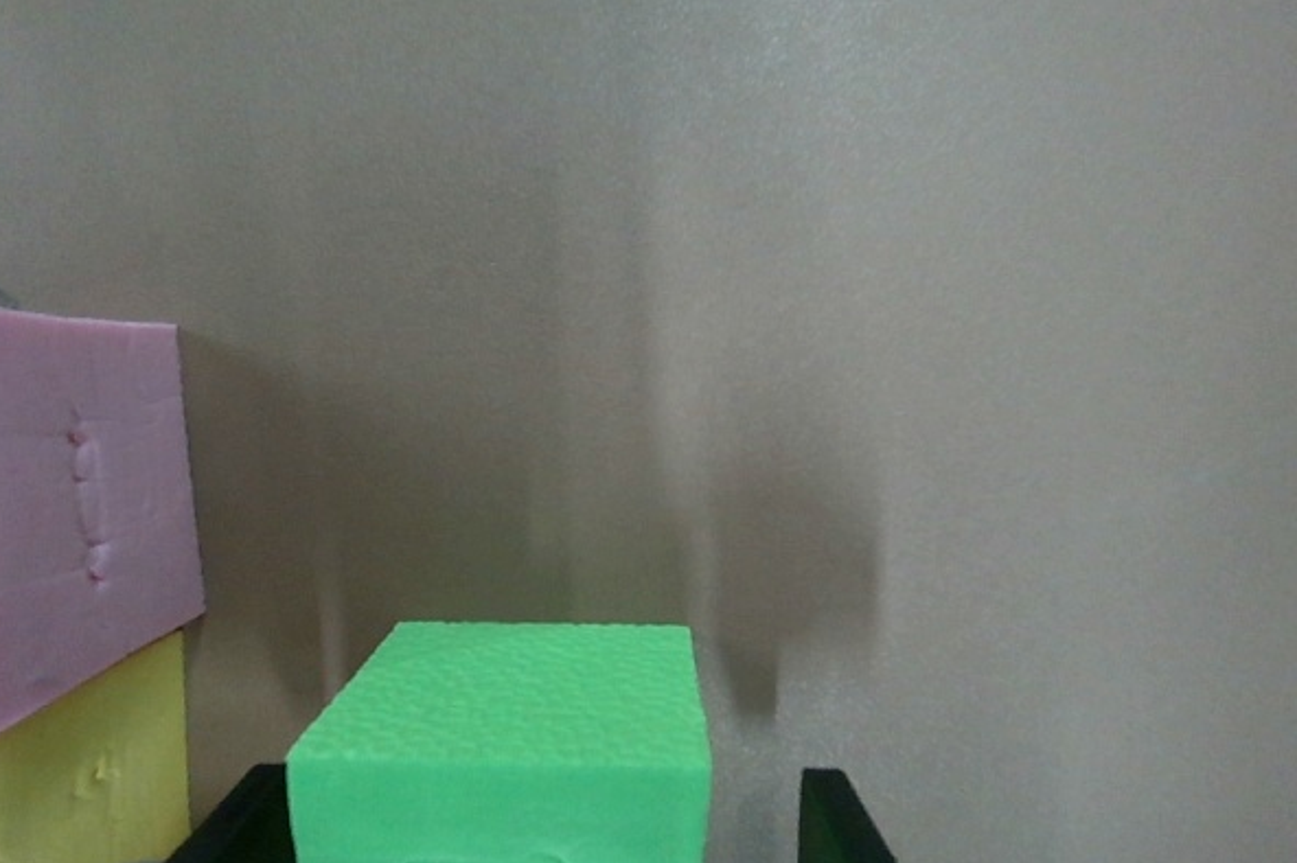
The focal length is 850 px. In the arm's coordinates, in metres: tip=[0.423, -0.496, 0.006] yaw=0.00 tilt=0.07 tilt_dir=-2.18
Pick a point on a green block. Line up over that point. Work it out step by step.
Green block: at (500, 824)
Where the gripper would land: (549, 816)
Gap right in the image ≈ -0.002 m
Gap up in the image ≈ 0.024 m
Image right, in the arm's axes = (cos(yaw), sin(yaw)) = (cos(0.00), sin(0.00)) = (1.000, 0.000)
Image up, in the arm's axes = (-sin(yaw), cos(yaw)) = (0.000, 1.000)
Move = gap right × image right + gap up × image up = -0.002 × (1.000, 0.000) + 0.024 × (0.000, 1.000) = (-0.002, 0.024) m
Goal = tip + move = (0.423, -0.496) + (-0.002, 0.024) = (0.421, -0.472) m
Length of the move = √((-0.002)² + 0.024²) = 0.024 m
Lined up before the move (within 0.02 m)? 0.024 ≥ 0.02, so no
